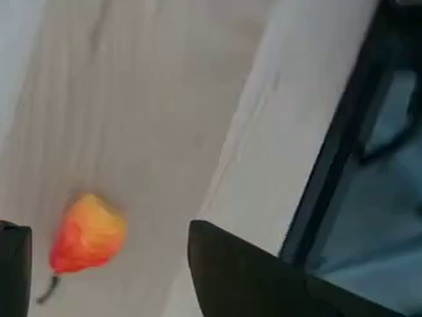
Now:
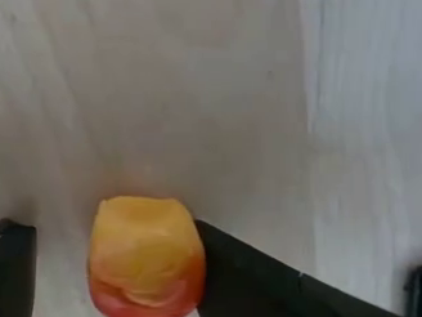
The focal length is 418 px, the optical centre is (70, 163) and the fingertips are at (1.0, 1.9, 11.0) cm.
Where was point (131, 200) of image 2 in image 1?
[95, 205]
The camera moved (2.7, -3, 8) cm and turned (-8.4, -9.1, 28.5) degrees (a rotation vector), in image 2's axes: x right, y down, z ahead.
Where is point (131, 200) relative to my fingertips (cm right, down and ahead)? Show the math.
Same point in image 1: (95, 205)
Lens distortion: small
Without the rotation = (95, 205) rotated by (8.4, 9.1, -28.5) degrees = (163, 112)
Shift in y = 112 − 200 = -88 px
Pixels from centre = 112 − 163 = -51 px
Depth = (focal length × move down − pixels from centre × move ahead) / shift = (418 × (-3) − (-51) × 8) / (-88) = (-1254 − (-408)) / (-88) = -846 / (-88) = 9.6 cm
Right of the camera = (x − centre x) × depth / focal length = (131 − 70) × 9.6 / 418 = 1.4 cm
Down from the camera = (y − centre y) × depth / focal length = (200 − 163) × 9.6 / 418 = 0.8 cm
From the fingertips = (right, down, depth) − fingertips = (1.4, 0.8, 9.6) − (1.0, 1.9, 11.0) = (0.4, -1.1, -1.4) cm
Between the fingers? maybe
